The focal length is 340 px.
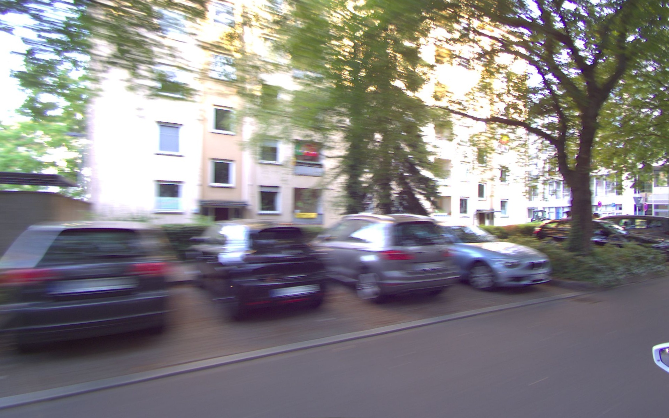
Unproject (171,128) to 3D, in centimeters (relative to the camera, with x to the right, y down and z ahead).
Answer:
(-833, -401, 1725)

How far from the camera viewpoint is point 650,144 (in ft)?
54.9

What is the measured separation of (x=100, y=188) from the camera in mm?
15568

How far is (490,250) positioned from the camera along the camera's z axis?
732 centimetres

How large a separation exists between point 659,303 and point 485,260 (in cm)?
294

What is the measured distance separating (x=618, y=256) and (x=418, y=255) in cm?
843

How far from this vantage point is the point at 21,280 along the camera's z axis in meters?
6.95

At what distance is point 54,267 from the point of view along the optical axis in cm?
351

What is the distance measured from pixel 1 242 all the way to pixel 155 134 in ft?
33.1

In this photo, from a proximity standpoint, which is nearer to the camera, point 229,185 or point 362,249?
point 362,249

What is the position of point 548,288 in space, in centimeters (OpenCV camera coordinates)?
(461, 162, 750)

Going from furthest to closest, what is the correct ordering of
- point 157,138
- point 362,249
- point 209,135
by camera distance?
1. point 209,135
2. point 157,138
3. point 362,249

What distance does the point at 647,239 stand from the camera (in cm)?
1146

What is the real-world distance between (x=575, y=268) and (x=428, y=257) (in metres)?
4.42

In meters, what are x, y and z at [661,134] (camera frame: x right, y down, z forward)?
(15.49, -3.55, 16.37)

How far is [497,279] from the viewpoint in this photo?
716 centimetres

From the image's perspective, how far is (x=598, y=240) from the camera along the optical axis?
940 centimetres

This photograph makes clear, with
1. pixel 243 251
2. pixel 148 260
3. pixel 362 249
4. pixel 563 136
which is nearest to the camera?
pixel 148 260

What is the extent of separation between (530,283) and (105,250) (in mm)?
8378

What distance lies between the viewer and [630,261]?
9151 mm

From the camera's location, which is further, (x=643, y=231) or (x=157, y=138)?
(x=157, y=138)

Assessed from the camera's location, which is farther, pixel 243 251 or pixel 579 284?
pixel 579 284

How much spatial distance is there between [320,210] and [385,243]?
1542 cm
